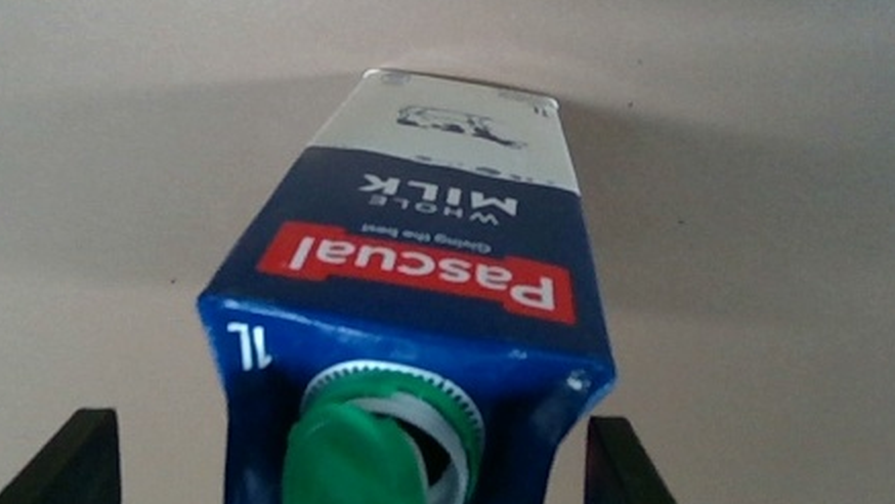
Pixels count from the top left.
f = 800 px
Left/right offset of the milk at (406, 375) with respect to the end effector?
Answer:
right by 1 cm
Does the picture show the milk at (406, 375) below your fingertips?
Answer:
no
